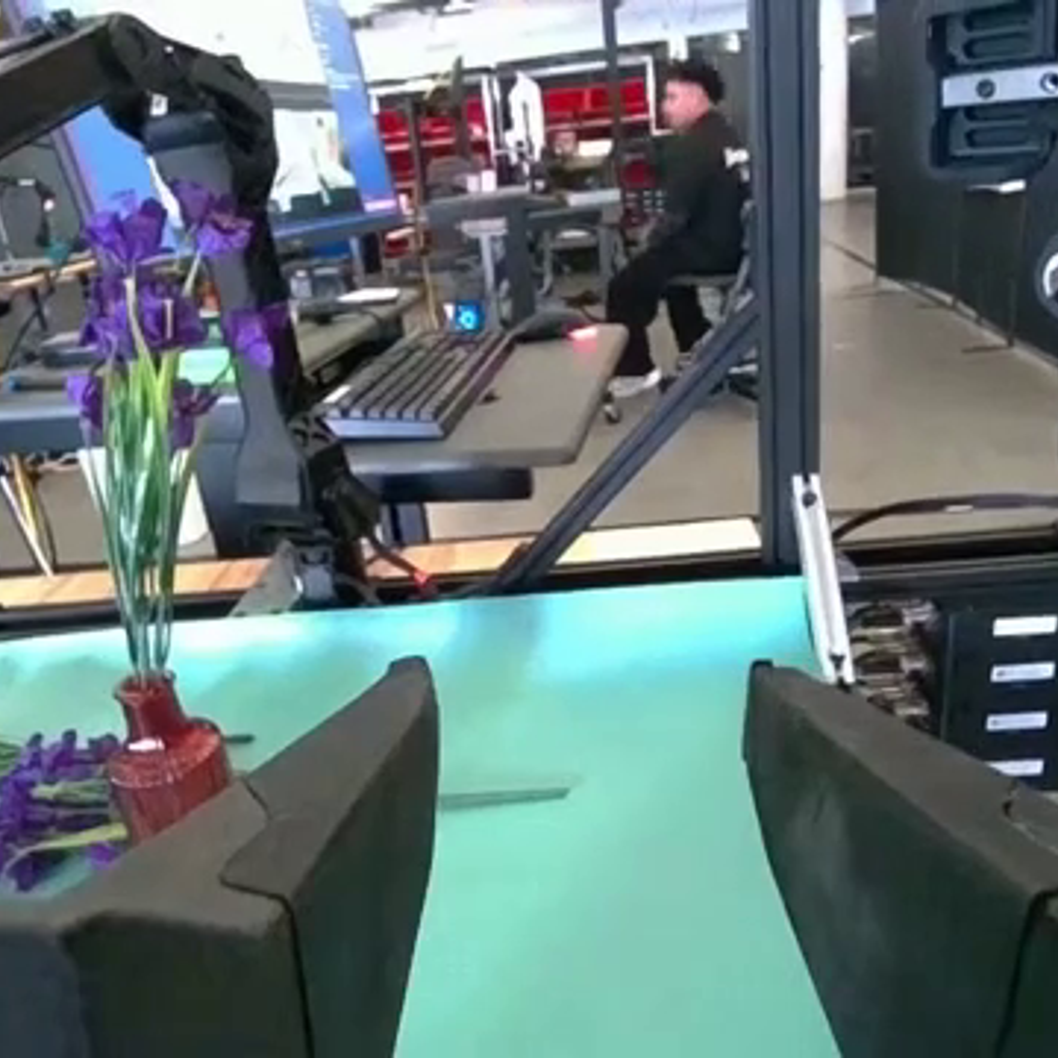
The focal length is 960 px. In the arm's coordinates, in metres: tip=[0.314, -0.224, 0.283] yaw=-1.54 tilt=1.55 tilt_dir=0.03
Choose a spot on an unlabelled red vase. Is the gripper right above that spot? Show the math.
Unlabelled red vase: at (171, 774)
Where the gripper would land: below the picture
Offset right in the picture ≈ -0.188 m
Offset up in the picture ≈ 0.297 m
Picture right, in the arm's axes = (cos(yaw), sin(yaw)) = (cos(-1.54), sin(-1.54)) = (0.031, -1.000)
Picture up, in the arm's axes = (-sin(yaw), cos(yaw)) = (1.000, 0.031)
Move = offset right × picture right + offset up × picture up = -0.188 × (0.031, -1.000) + 0.297 × (1.000, 0.031) = (0.291, 0.197) m
Target = tip + move = (0.314, -0.224) + (0.291, 0.197) = (0.605, -0.027) m
Length of the move = √(0.291² + 0.197²) = 0.351 m
Lined up (within 0.02 m)? 0.351 ≥ 0.02, so no
